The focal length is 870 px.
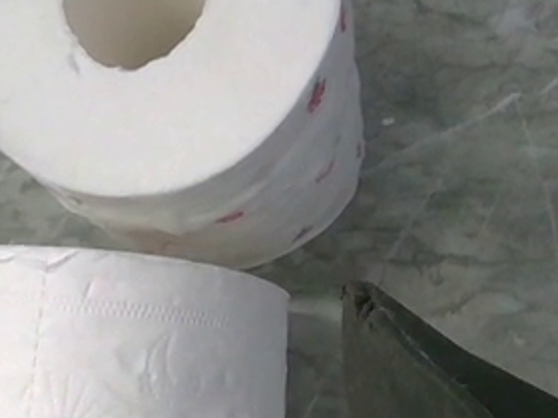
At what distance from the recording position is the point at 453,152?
1.050 feet

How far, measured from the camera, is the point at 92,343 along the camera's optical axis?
0.21m

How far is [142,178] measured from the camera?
0.21 metres

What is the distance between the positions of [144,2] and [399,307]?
0.485 feet

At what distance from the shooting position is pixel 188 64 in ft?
0.71

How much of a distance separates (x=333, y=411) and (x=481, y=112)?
11.9 cm

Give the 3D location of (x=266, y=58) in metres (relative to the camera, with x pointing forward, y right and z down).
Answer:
(0.215, -0.004, -0.037)

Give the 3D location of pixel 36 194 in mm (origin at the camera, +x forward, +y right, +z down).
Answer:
(338, -97, -6)

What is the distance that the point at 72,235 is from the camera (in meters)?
0.33

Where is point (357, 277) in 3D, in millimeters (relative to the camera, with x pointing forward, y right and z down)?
(314, 27, 24)

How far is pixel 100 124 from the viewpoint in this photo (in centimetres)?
21.6

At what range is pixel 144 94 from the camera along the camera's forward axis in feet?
0.71

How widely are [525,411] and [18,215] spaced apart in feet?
0.91

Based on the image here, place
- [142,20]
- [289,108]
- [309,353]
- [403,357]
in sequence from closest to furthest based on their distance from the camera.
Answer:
[403,357]
[289,108]
[142,20]
[309,353]

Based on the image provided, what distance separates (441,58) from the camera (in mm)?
329

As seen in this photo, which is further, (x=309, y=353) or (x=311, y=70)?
(x=309, y=353)

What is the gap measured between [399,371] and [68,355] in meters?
0.12

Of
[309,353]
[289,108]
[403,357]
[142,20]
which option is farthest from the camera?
[309,353]

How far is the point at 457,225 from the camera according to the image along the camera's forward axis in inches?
12.36

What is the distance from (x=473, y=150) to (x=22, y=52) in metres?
0.17

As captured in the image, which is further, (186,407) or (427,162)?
(427,162)

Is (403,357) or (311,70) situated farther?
(311,70)

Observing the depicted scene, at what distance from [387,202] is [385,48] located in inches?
2.36
